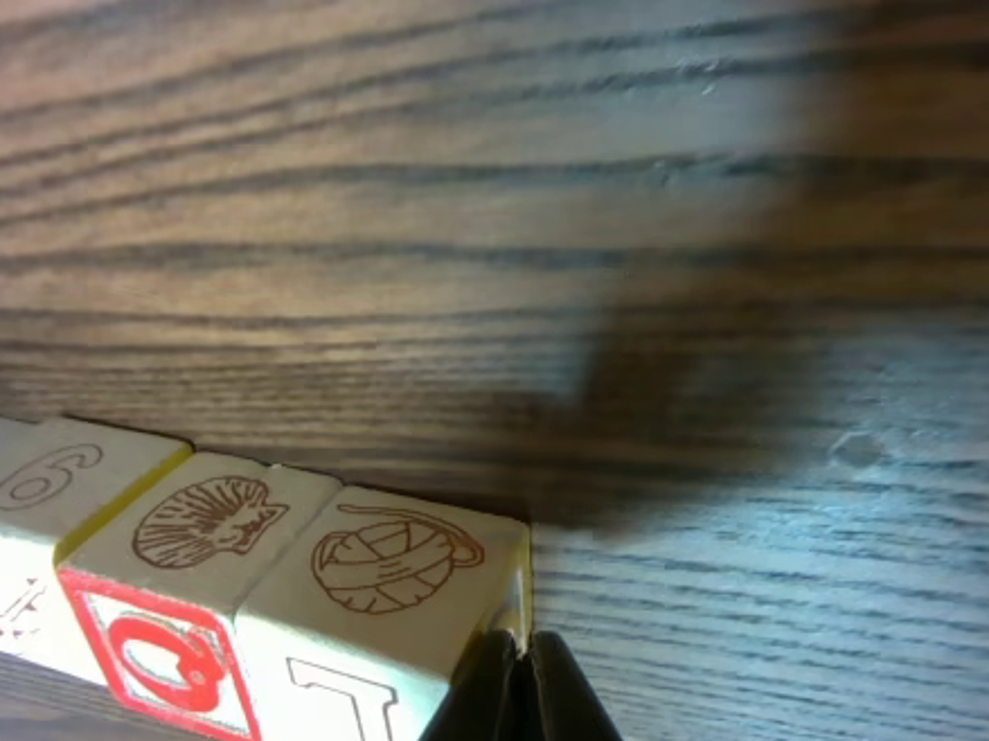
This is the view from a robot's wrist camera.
Should the shell drawing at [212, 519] go left or right if it is to be horizontally centred in this photo?
right
Would the pale block at [156, 577] have to shift to the right or to the left to be centred horizontally in the shot?
right
